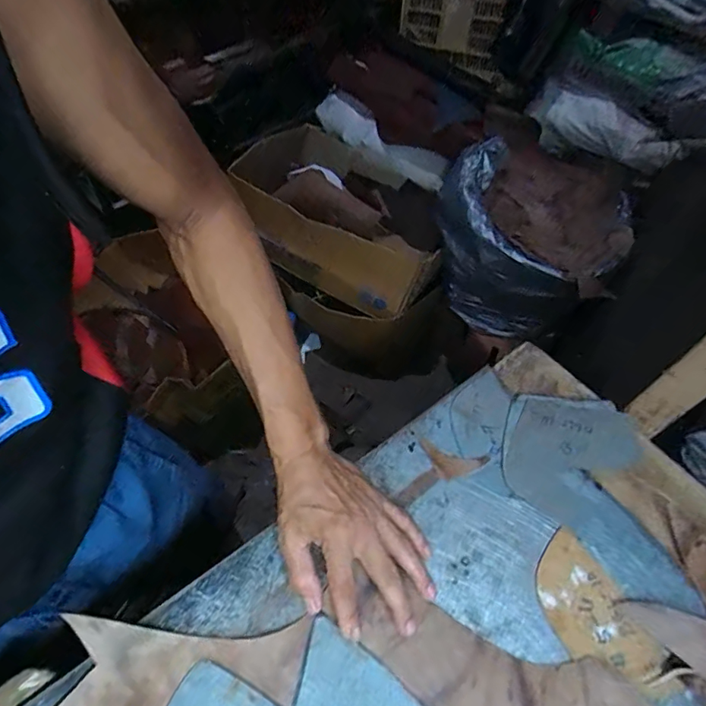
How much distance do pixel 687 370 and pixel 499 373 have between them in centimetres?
16.9

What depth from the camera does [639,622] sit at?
14.91 inches

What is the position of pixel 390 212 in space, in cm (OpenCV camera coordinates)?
(11.7, -43.5, 143.7)

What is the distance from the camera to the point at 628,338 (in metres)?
1.097

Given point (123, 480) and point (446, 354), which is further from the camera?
point (446, 354)

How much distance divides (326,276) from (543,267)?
0.621 metres

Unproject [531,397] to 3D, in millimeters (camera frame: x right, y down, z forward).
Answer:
(187, 47, 485)

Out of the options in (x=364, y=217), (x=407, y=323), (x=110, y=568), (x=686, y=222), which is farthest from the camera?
(x=407, y=323)

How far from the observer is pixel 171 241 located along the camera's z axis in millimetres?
378

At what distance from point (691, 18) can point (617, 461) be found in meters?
1.171

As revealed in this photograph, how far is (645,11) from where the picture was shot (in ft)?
3.619

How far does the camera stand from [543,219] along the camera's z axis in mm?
1124

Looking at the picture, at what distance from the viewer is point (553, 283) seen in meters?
1.086

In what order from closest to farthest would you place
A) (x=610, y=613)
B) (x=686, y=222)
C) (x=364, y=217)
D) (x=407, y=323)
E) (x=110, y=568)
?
(x=610, y=613), (x=110, y=568), (x=686, y=222), (x=364, y=217), (x=407, y=323)

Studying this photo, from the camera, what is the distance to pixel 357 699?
0.342m

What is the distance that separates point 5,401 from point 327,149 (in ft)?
5.064

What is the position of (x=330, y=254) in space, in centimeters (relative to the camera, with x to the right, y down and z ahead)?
(-6.5, -28.7, 135.1)

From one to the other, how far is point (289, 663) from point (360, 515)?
0.392 feet

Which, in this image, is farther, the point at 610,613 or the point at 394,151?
the point at 394,151

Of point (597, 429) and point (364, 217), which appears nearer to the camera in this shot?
point (597, 429)

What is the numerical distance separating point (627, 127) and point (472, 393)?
1006 mm

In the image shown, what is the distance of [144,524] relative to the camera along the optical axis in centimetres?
48.1

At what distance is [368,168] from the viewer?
60.91 inches
